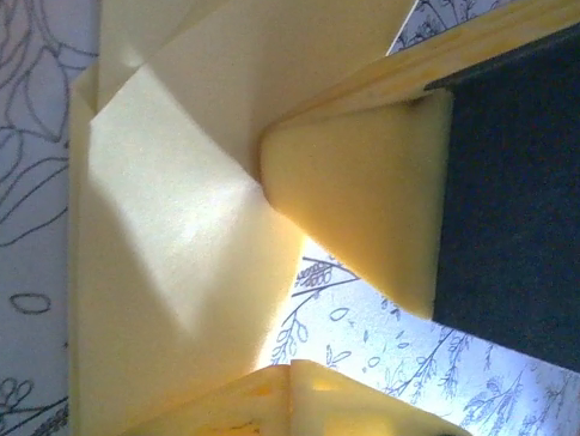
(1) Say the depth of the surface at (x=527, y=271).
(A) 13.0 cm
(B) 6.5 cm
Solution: B
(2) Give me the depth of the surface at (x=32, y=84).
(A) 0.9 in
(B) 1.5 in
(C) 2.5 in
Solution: C
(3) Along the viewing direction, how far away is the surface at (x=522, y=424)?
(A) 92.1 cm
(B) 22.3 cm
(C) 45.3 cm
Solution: B
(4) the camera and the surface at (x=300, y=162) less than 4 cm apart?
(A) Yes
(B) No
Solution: B
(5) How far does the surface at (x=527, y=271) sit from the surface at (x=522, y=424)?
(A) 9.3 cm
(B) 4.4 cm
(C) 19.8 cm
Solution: C
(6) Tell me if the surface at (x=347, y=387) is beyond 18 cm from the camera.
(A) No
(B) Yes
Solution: A
